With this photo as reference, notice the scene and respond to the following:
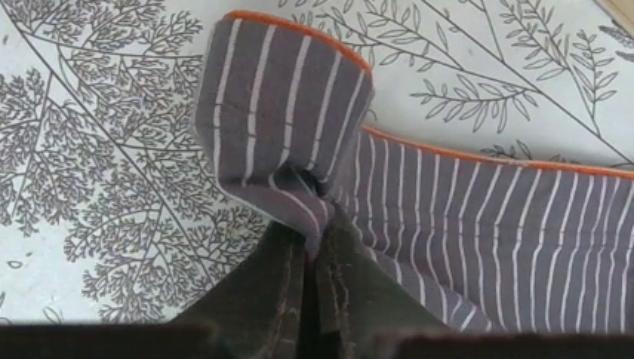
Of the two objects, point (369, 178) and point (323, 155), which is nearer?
point (323, 155)

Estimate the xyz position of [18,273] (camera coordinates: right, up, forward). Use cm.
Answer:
(-9.0, -2.8, 19.5)

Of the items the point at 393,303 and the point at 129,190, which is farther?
the point at 129,190

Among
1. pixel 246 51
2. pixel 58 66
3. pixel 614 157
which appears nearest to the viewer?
pixel 246 51

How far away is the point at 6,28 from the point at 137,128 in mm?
49

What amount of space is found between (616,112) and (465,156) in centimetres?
6.0

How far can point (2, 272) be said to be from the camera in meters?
0.20

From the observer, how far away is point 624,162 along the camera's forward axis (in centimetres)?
22.3

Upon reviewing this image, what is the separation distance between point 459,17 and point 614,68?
0.193 feet

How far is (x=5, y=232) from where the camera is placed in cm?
19.4

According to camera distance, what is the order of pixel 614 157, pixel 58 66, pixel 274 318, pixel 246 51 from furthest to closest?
pixel 614 157
pixel 58 66
pixel 246 51
pixel 274 318

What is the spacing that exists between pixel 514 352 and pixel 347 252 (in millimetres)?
75

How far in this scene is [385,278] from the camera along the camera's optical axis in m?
0.10

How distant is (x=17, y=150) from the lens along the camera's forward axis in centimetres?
19.4

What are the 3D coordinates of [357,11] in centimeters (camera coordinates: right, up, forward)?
(1.3, 5.5, 20.7)

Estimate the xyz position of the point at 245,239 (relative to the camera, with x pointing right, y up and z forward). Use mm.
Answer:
(-23, -19, 205)

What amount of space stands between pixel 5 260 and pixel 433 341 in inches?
7.49

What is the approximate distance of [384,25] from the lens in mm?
209

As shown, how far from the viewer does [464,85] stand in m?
0.21

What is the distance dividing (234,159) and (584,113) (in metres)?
0.14

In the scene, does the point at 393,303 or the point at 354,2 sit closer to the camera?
the point at 393,303

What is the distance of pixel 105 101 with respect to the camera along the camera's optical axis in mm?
197

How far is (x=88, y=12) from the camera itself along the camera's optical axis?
19.5cm
